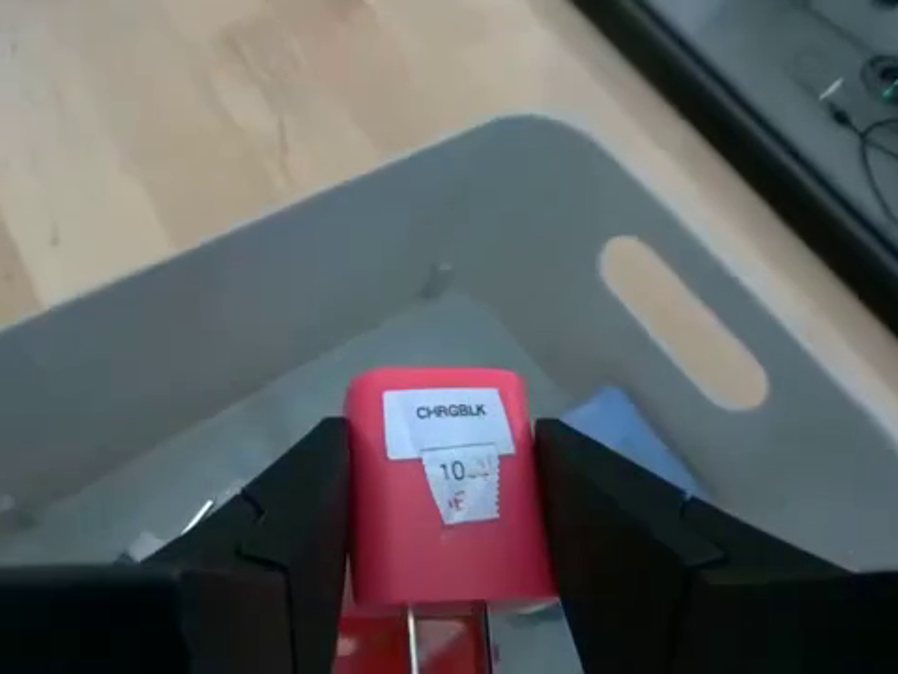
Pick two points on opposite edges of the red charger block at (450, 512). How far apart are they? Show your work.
True span ≈ 3.6 cm
Endpoints: (444, 367), (454, 601)
Span in the image = sqrt((454 - 444)^2 + (601 - 367)^2) = 234 px
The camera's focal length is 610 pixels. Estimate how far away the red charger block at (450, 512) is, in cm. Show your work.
Depth = focal length * true span / span in the image = 610 * 3.6 / 234 = 9.4 cm
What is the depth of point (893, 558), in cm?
13.0
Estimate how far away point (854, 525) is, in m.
0.135
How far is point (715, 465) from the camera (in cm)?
16.7
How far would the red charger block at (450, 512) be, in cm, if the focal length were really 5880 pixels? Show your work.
Depth = focal length * true span / span in the image = 5880 * 3.6 / 234 = 90.5 cm
